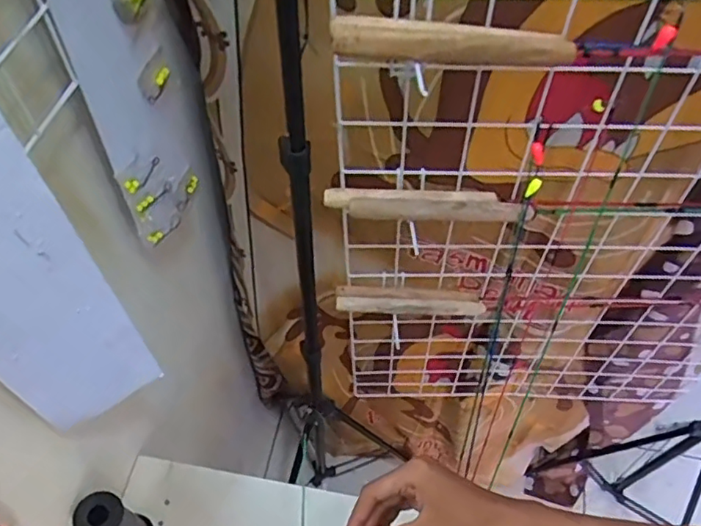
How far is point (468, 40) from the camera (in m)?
0.412
